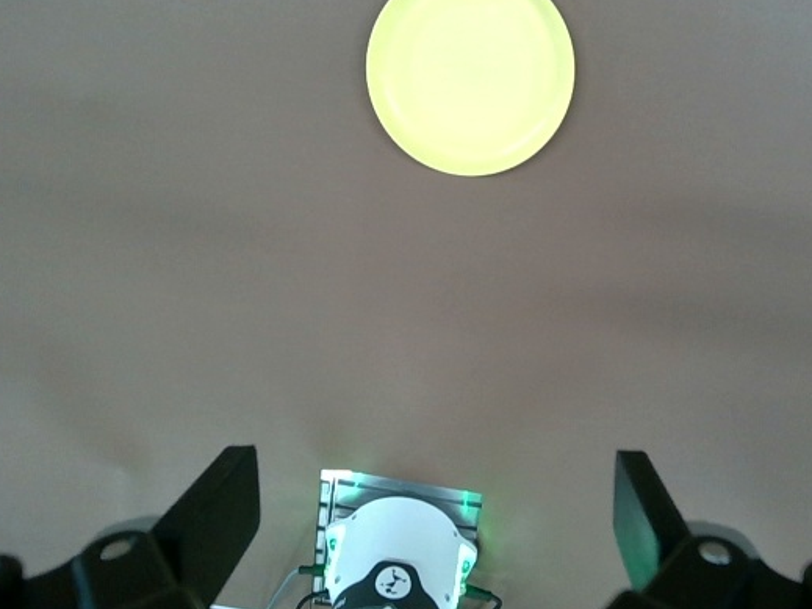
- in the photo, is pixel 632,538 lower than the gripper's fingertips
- Yes.
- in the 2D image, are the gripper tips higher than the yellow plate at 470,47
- No.
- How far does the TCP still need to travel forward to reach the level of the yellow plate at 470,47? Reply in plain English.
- Still 15.9 inches.
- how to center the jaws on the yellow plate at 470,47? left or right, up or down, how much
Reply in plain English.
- Slide 0.1 inches right and 7.5 inches up.
